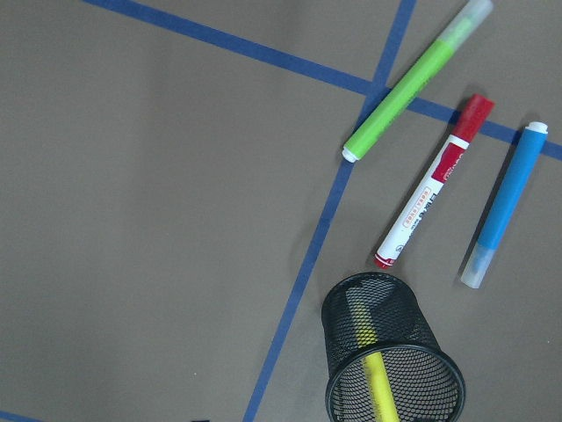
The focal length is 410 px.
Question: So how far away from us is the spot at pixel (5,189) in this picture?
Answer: 32.0 cm

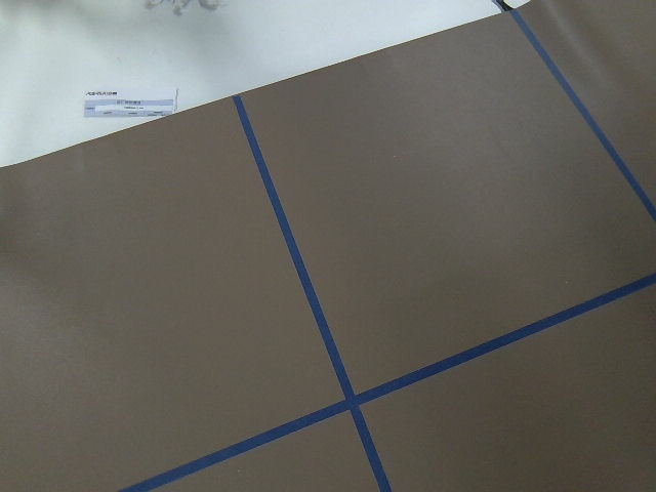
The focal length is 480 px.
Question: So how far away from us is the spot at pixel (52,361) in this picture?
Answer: 49.5 cm

